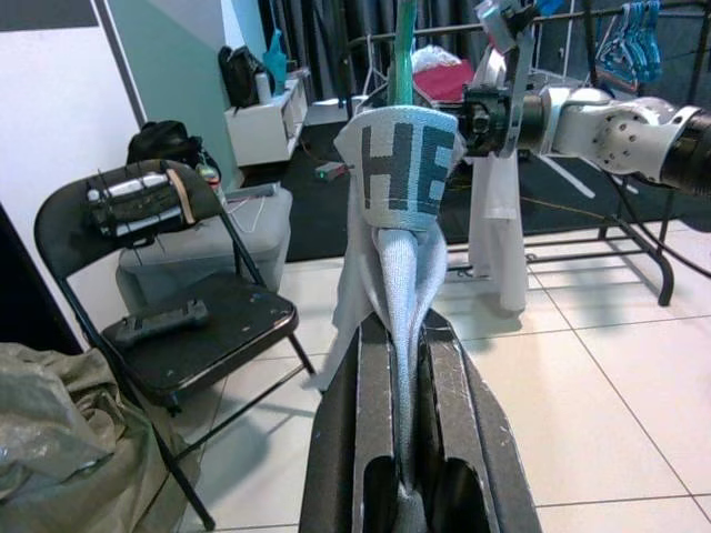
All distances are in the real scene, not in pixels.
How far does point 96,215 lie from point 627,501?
1.344m

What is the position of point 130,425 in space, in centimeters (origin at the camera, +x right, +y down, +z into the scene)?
(-48.1, 33.9, 93.9)

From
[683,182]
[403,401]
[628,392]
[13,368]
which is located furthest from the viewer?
[628,392]

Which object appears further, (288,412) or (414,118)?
(288,412)

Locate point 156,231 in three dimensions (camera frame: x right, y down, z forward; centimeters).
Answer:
(-49.6, -8.1, 109.4)

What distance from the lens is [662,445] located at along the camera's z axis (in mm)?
1122

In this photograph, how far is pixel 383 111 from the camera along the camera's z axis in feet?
0.355

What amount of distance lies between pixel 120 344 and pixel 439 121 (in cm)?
105.4

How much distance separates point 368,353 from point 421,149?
5.3 cm

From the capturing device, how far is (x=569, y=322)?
1561 mm

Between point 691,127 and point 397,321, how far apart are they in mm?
361

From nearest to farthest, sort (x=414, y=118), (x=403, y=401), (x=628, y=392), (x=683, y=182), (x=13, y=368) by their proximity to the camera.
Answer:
(x=403, y=401)
(x=414, y=118)
(x=683, y=182)
(x=13, y=368)
(x=628, y=392)

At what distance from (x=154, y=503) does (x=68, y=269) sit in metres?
0.534

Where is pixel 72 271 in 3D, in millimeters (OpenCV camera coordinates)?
(-629, 15, 980)

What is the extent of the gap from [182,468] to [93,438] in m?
0.297

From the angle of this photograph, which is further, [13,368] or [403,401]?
[13,368]

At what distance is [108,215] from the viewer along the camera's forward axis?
0.992 meters

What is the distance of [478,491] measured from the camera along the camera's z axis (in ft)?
0.206

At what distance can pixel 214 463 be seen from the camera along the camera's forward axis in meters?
1.154

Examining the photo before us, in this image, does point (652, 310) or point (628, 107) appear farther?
point (652, 310)

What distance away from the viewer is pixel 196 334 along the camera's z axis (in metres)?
1.028

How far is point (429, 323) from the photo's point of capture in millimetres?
94

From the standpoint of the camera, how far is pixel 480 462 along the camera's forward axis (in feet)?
0.212
